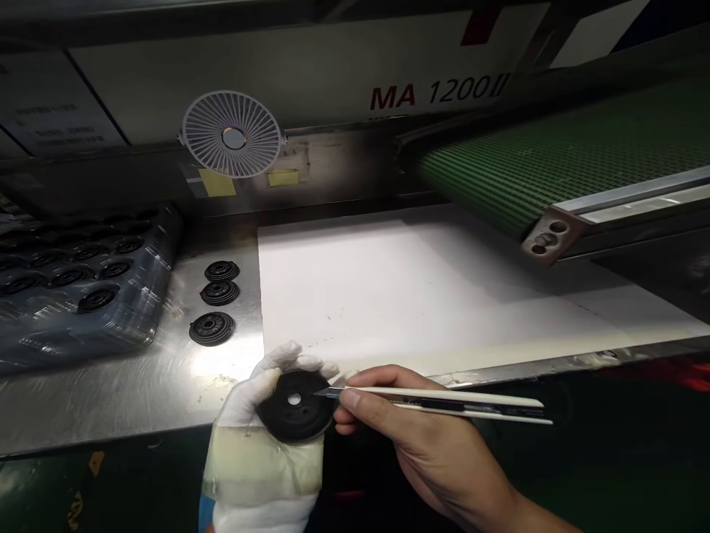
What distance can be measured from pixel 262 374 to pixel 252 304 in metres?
0.20

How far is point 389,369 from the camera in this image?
8.22 inches

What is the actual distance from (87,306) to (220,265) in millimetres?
204

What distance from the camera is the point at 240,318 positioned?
13.01 inches

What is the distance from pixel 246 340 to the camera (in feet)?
1.00

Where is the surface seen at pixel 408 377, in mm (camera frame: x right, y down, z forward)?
(40, 119, 207)

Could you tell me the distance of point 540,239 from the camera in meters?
0.28

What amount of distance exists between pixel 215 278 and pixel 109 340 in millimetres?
184

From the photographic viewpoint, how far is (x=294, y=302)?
363 mm

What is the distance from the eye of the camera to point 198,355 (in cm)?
27.7

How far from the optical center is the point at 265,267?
423mm

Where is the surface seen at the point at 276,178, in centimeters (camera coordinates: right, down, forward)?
(-18.6, -27.9, 52.5)

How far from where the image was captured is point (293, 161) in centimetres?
51.0

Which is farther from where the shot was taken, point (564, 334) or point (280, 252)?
point (280, 252)

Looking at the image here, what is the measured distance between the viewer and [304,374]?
0.21 meters

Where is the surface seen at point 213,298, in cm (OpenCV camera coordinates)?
(-23.0, 7.1, 34.0)

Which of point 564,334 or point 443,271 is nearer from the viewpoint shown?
point 564,334

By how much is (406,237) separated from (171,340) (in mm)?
503

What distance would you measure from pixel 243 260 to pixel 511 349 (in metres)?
0.45

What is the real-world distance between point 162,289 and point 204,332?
0.16 metres
